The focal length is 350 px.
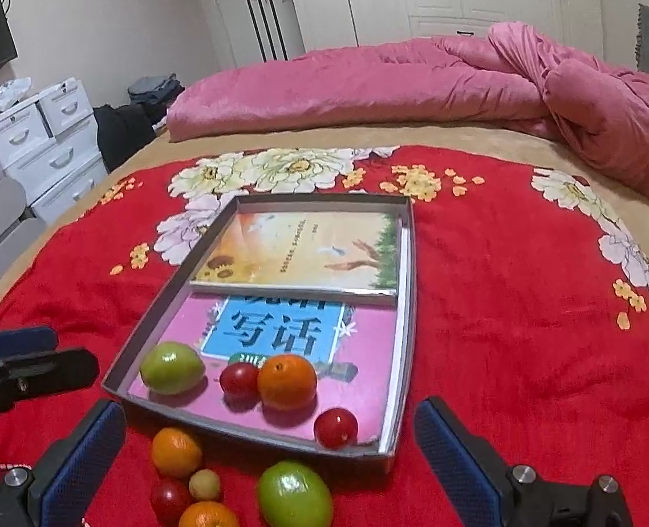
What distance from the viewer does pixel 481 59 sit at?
2.811 feet

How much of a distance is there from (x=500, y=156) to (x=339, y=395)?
0.512 metres

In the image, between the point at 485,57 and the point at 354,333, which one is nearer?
the point at 354,333

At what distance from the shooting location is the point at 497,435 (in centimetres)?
20.1

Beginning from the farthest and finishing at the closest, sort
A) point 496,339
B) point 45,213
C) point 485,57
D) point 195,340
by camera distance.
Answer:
1. point 45,213
2. point 485,57
3. point 195,340
4. point 496,339

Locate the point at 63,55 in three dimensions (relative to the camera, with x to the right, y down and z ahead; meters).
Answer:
(-1.437, -1.300, 1.353)

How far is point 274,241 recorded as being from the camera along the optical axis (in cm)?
39.3

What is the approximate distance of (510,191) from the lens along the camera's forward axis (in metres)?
0.412

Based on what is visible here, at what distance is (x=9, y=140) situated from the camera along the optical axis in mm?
900

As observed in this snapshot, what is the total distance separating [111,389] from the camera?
0.220m

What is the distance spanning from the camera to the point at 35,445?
20.6 cm

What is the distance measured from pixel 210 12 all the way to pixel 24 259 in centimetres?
329.8

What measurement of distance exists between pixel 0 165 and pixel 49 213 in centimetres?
31.3

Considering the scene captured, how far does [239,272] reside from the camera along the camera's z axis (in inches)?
13.80

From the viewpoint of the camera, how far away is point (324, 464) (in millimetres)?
195

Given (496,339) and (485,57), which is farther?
(485,57)

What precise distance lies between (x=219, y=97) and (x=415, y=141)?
1.645 feet

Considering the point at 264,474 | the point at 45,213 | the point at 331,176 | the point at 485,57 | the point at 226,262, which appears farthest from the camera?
the point at 45,213

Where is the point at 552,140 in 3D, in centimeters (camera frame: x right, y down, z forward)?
(50.5, -27.7, 61.1)

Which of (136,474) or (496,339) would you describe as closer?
(136,474)

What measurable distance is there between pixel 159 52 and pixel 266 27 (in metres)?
1.115

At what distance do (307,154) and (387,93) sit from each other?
0.273m

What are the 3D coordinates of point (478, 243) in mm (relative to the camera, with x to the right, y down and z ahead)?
(166, -25, 351)
